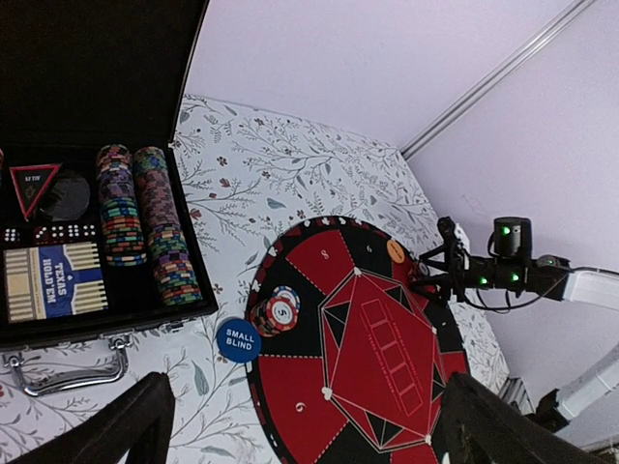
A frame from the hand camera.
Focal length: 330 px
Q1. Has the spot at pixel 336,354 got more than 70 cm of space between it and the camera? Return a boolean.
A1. False

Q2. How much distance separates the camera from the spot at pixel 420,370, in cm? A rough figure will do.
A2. Approx. 47 cm.

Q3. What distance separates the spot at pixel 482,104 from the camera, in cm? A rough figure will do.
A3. Approx. 78 cm.

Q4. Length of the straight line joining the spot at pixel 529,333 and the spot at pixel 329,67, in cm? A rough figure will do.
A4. Approx. 79 cm.

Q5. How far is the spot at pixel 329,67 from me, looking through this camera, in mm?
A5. Approx. 557 mm.

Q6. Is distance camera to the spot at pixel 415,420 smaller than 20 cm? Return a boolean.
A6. False

